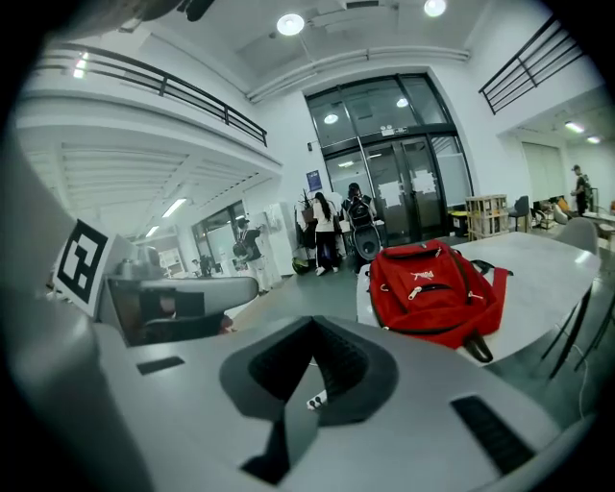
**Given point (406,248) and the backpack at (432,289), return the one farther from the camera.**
point (406,248)

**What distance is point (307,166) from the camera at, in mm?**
2929

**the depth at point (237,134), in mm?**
1838

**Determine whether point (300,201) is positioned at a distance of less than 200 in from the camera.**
yep

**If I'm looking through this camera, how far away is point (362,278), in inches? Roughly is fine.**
25

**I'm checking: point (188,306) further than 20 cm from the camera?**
nope

